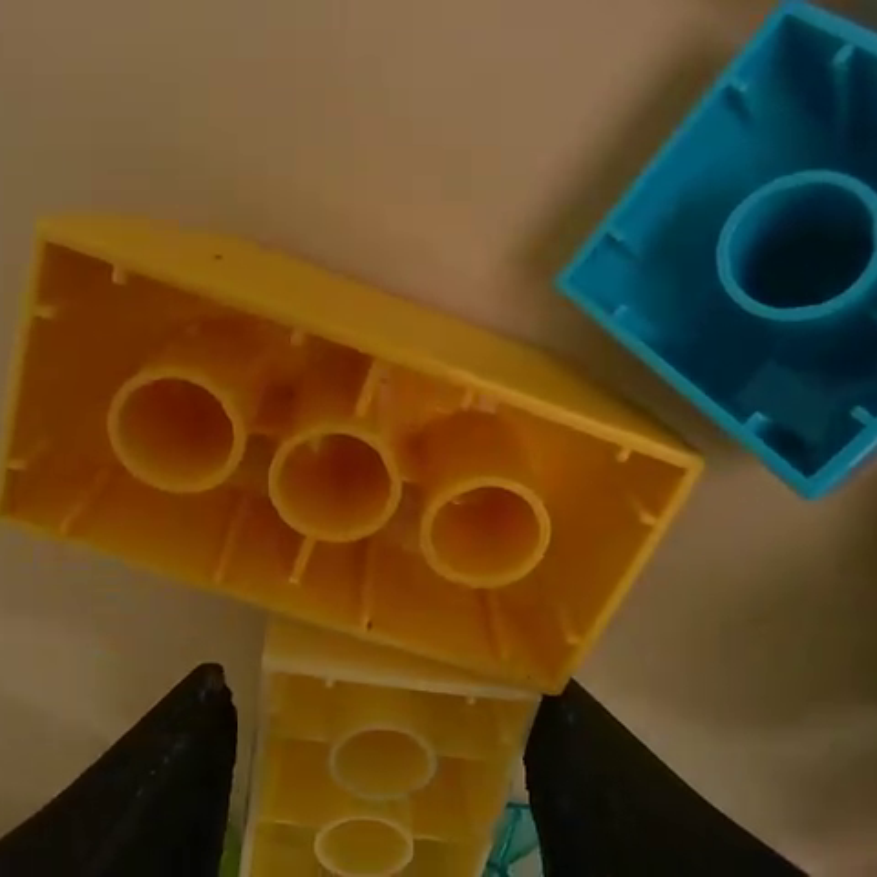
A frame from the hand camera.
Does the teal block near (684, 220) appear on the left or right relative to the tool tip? right
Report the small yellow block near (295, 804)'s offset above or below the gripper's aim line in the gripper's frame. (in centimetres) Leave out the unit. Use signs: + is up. -0.7
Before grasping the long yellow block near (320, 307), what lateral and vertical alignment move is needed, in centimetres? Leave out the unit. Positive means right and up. [-0.5, +5.5]
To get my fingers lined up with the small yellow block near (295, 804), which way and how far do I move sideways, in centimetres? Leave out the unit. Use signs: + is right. -1.0
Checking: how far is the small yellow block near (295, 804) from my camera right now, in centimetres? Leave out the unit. 8.9
